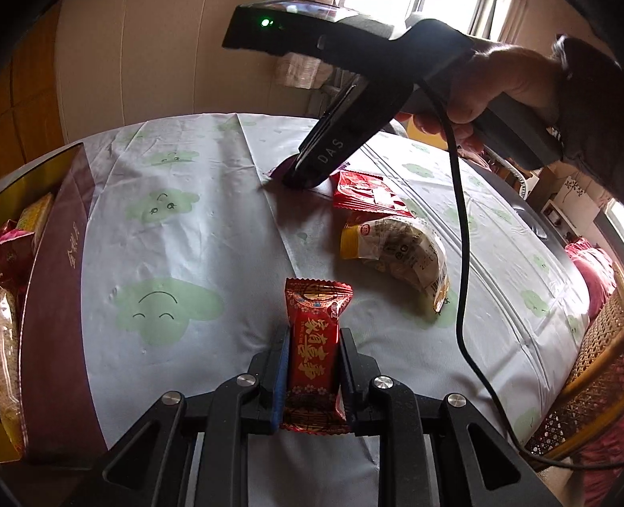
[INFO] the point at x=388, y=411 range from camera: 0.06 meters
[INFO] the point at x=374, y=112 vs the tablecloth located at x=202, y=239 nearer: the point at x=374, y=112
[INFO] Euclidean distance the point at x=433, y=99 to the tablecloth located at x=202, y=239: 0.16 meters
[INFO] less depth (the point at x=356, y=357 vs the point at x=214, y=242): the point at x=356, y=357
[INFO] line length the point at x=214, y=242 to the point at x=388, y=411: 0.14 meters
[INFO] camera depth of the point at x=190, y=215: 0.17 meters
